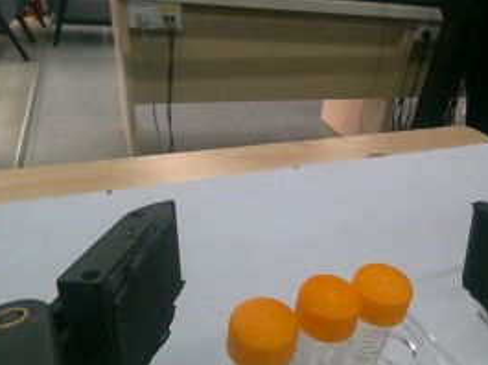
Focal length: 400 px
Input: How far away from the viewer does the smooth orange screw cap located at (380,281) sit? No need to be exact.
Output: Approximately 14 cm.
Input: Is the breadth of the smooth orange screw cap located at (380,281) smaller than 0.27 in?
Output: No
